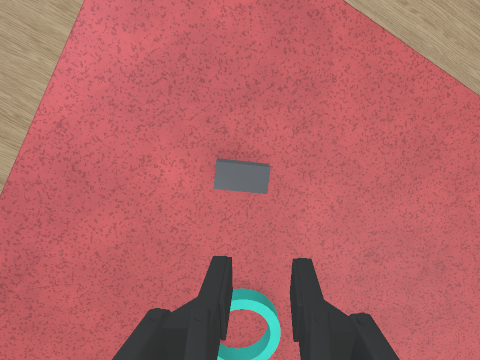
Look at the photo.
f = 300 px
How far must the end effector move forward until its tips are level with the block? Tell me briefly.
I'd say 7.6 inches.
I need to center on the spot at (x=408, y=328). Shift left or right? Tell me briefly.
That's right.
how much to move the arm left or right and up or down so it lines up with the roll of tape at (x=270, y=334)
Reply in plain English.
Needs 0.2 inches right and 9.5 inches down to point at the roll of tape.
